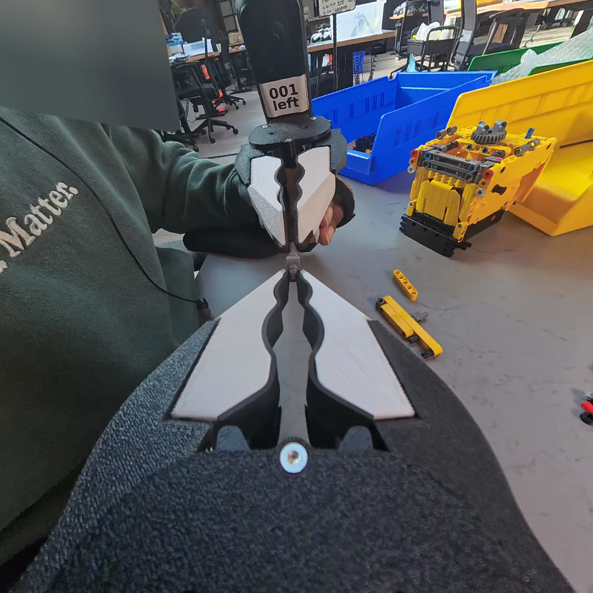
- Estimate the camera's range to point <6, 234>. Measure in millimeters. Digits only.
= 140
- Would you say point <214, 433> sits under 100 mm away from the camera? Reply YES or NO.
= YES
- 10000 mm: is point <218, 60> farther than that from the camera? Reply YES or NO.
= NO
